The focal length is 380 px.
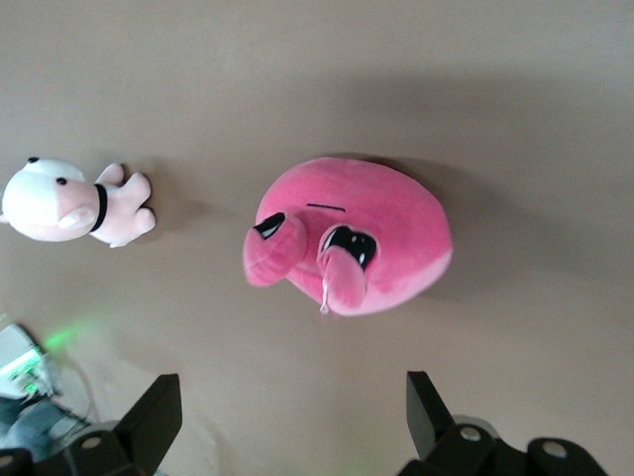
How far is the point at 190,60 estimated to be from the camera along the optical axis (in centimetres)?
47.9

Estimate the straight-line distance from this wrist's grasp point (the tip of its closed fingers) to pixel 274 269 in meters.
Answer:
0.13

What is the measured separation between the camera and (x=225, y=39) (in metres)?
0.45

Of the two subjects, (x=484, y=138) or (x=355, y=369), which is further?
(x=355, y=369)

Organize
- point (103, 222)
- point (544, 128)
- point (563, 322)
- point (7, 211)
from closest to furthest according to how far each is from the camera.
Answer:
point (544, 128) < point (563, 322) < point (7, 211) < point (103, 222)

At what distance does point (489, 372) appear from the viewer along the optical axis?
17.43 inches

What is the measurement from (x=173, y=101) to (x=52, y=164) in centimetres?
17.5

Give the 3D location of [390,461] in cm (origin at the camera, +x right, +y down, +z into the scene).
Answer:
(10.8, 33.5, 57.5)

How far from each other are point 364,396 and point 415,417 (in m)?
0.45

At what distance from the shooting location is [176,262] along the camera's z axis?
641 mm

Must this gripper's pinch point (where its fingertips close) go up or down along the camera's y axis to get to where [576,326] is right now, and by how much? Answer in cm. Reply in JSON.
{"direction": "down", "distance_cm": 2.7}

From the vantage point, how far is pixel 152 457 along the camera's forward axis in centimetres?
12.4

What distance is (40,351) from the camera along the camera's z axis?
3.445 feet

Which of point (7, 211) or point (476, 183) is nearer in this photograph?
point (476, 183)

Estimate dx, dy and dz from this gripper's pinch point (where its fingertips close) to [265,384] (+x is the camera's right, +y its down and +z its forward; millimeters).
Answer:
(-80, 186, 485)

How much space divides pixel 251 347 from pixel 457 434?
56.1cm

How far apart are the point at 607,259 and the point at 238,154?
1.370ft

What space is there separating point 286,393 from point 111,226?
14.95 inches

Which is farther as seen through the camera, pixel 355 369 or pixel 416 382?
pixel 355 369

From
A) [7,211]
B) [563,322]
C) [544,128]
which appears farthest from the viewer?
[7,211]

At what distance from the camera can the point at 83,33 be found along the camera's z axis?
54.8cm

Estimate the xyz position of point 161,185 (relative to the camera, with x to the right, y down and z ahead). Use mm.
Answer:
(-242, -82, 588)

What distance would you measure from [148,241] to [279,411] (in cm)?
36.9

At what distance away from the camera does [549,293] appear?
37.9cm

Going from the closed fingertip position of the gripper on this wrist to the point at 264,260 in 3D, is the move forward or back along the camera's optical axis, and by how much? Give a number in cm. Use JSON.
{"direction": "forward", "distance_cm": 11.5}

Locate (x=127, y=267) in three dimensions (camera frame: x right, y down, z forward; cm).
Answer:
(-36.1, 5.2, 71.6)

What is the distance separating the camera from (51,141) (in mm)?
684
